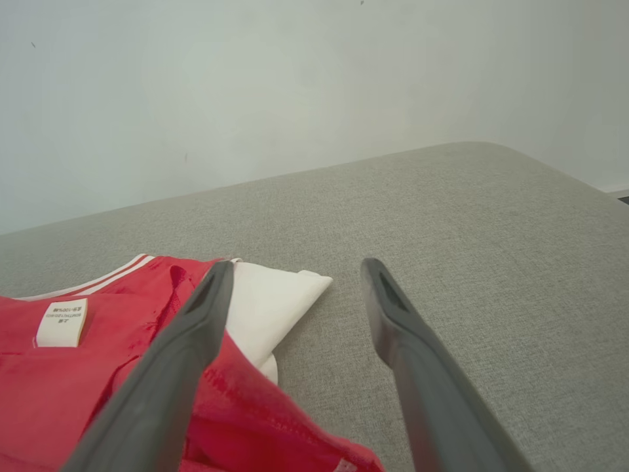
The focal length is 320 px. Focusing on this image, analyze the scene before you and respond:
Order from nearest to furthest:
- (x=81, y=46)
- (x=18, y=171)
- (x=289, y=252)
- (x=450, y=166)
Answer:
(x=289, y=252) → (x=450, y=166) → (x=81, y=46) → (x=18, y=171)

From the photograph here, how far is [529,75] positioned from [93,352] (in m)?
0.787

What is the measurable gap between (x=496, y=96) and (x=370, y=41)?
0.906 feet

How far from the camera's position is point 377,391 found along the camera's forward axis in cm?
17.5

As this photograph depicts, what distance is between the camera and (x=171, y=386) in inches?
2.54

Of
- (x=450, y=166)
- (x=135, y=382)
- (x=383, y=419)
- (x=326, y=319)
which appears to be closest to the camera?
(x=135, y=382)

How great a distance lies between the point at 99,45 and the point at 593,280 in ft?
2.314

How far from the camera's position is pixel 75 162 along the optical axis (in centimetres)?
59.5

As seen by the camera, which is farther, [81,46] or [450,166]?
[81,46]

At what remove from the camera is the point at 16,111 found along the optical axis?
53.5 centimetres

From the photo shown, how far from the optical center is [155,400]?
0.198ft

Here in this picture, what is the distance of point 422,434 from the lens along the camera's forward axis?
0.062 metres

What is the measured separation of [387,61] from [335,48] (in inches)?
3.78

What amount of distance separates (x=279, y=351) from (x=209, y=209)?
0.717ft

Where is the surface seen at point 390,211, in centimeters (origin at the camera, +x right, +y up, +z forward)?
(7.2, 2.3, 31.0)

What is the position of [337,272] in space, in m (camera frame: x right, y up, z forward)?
(0.016, -0.028, 0.247)

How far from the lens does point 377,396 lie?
173 millimetres

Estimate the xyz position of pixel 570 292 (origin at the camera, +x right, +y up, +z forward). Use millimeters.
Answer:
(168, -37, 210)

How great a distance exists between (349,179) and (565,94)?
0.565 meters

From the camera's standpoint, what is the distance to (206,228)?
32.4 centimetres

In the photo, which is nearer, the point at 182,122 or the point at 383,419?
the point at 383,419

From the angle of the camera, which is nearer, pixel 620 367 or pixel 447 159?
pixel 620 367

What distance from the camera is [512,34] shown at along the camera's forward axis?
56.5cm
